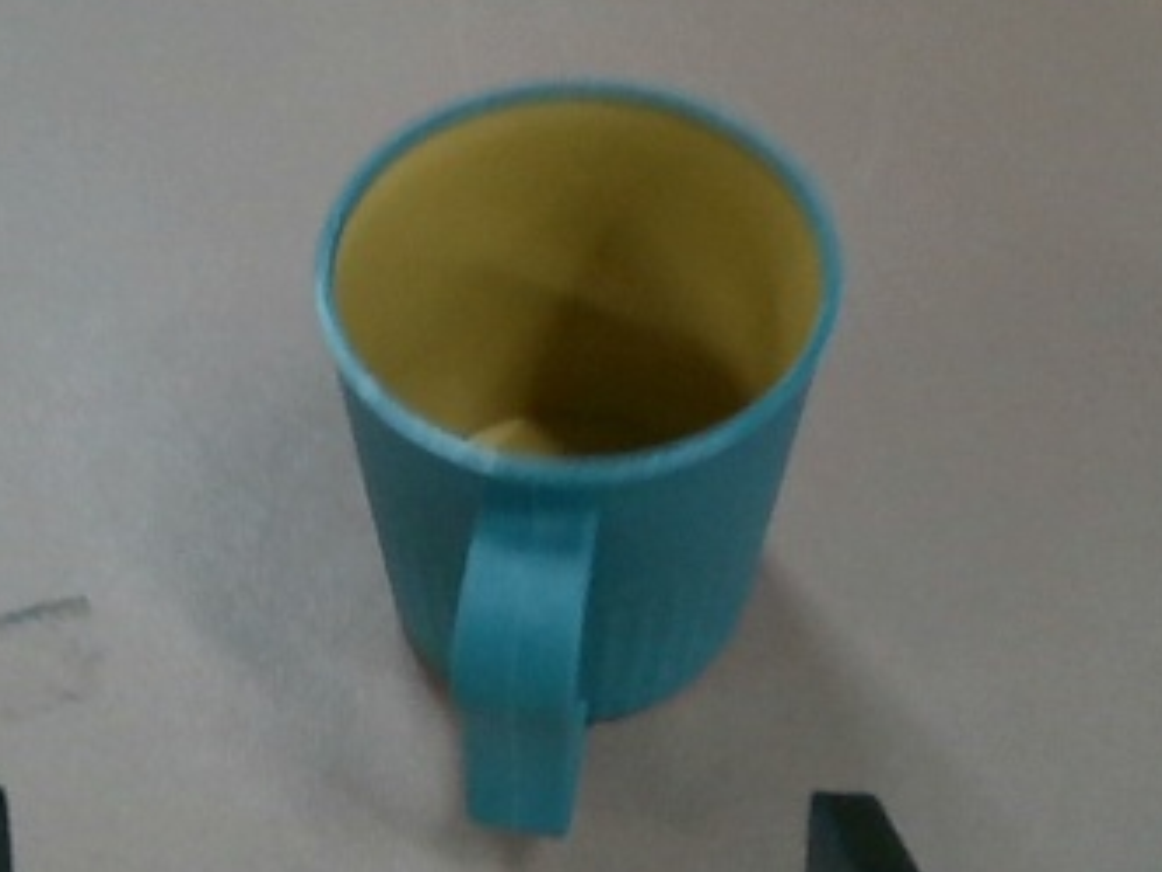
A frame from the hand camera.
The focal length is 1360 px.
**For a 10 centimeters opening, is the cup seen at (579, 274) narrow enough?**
yes

